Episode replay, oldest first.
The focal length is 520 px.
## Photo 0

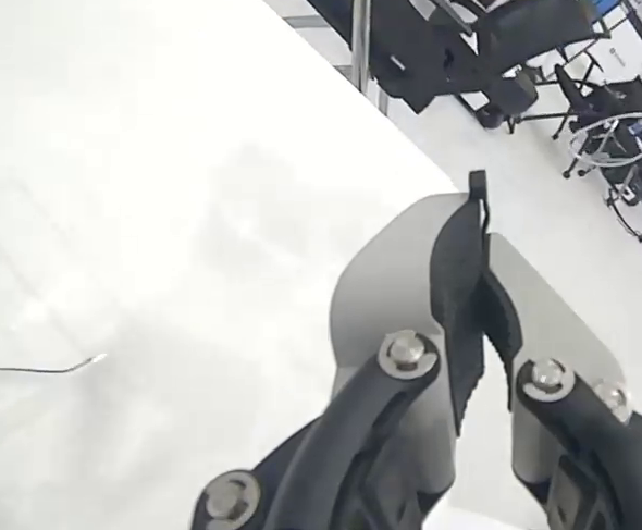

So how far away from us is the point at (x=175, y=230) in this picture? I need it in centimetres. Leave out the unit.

37.5

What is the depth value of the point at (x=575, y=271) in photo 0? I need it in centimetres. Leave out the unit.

290.2

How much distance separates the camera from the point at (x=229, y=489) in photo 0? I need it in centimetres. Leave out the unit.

8.4

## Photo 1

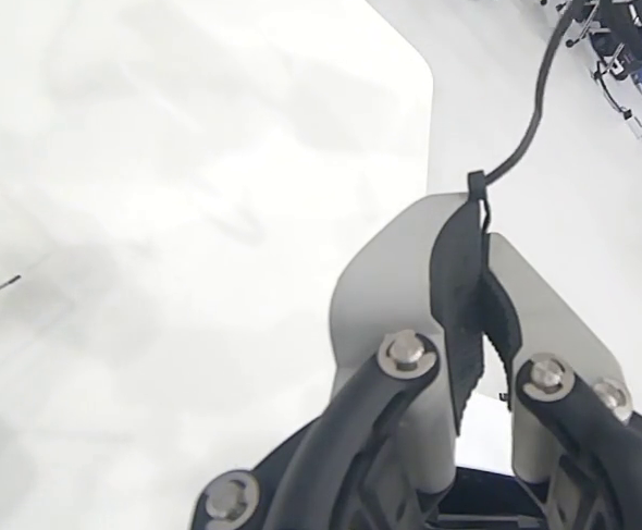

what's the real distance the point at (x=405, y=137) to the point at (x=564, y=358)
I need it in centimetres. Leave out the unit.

48.1

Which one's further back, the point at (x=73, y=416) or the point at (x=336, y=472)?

point at (x=73, y=416)

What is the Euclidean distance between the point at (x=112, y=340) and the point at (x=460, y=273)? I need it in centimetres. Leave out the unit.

23.4

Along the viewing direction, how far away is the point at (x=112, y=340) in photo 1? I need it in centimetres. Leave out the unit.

30.1

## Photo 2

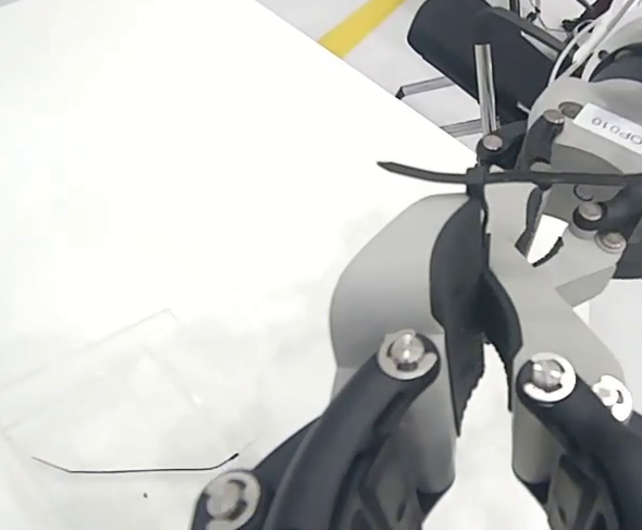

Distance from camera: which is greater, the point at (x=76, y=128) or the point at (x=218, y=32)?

point at (x=218, y=32)

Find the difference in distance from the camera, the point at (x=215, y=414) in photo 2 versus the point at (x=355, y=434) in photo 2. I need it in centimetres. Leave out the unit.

26.2

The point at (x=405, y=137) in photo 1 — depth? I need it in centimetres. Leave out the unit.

54.0

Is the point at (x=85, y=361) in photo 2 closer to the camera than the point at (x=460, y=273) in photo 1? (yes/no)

No

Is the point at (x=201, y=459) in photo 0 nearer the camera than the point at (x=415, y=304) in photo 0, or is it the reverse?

point at (x=415, y=304) in photo 0

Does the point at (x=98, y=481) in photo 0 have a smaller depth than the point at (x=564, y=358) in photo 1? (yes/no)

No

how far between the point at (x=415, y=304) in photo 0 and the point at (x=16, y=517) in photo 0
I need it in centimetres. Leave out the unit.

22.8

